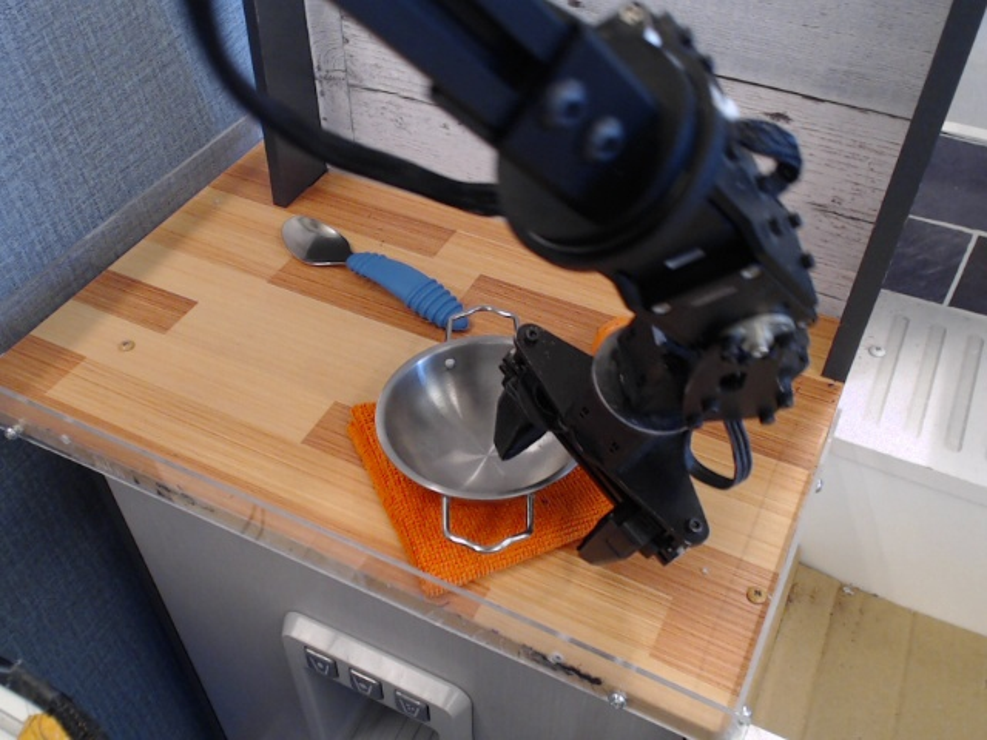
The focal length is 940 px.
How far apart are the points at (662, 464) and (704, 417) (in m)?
0.063
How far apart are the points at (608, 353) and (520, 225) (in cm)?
11.8
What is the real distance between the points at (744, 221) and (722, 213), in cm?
0.7
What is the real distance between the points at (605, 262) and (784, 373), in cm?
12.0
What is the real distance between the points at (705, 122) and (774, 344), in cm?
8.5
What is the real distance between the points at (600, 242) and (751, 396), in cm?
11.1
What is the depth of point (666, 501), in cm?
33.3
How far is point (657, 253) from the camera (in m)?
0.207
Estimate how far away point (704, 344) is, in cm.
24.1
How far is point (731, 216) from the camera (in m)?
0.199
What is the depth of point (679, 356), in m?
0.266
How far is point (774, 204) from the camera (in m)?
0.224
